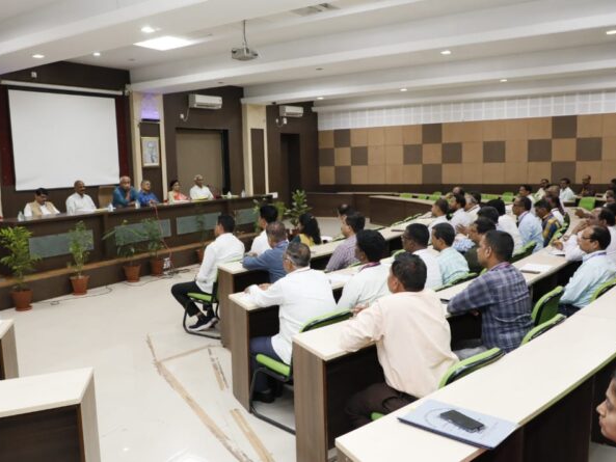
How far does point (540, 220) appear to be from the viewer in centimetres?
702

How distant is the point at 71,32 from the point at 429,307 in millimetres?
5251

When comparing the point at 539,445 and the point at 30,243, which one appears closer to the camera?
the point at 539,445

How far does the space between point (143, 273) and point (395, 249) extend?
383 centimetres

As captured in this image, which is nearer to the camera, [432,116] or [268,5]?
[268,5]

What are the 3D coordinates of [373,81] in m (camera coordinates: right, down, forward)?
(1.36, -3.12, 11.37)

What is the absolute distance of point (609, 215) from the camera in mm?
5479

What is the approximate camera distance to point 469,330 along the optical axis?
13.0 ft

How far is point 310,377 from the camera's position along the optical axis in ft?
9.21

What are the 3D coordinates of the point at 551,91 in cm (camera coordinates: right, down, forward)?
(552, -317, 1260)

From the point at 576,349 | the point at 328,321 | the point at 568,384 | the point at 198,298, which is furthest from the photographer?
the point at 198,298

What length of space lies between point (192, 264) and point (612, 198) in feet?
21.7

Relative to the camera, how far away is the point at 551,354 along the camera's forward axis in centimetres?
256

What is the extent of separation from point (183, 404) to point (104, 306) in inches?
125

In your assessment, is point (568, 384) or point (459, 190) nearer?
point (568, 384)

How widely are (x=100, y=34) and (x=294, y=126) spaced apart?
955 centimetres

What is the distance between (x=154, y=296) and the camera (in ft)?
23.1

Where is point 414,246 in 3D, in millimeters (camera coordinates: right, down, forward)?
(843, 123, 4322)

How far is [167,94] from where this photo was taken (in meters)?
11.4

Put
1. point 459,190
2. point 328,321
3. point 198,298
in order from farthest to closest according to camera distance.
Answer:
point 459,190
point 198,298
point 328,321

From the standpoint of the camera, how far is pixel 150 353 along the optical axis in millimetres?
4894

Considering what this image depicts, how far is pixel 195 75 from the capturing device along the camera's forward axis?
381 inches

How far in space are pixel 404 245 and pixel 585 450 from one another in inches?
77.4
